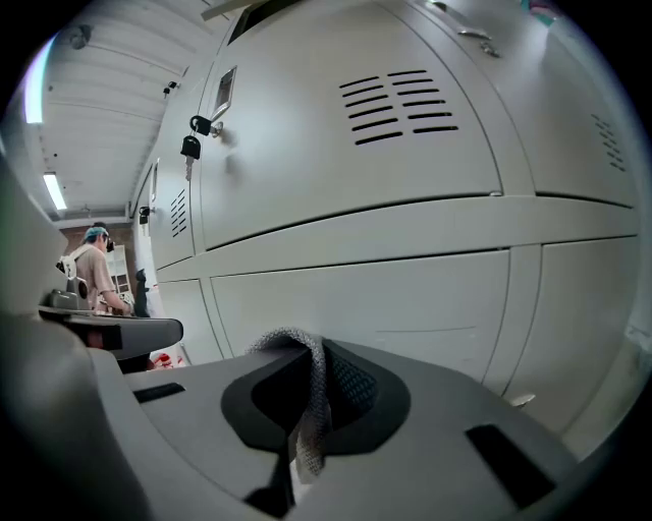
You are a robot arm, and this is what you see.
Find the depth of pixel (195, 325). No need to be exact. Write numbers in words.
Twenty centimetres
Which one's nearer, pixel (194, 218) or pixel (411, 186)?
Pixel (411, 186)
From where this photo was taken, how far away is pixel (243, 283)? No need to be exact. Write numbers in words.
Thirteen centimetres
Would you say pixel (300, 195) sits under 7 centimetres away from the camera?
No
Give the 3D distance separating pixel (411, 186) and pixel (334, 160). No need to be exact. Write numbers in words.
Five centimetres
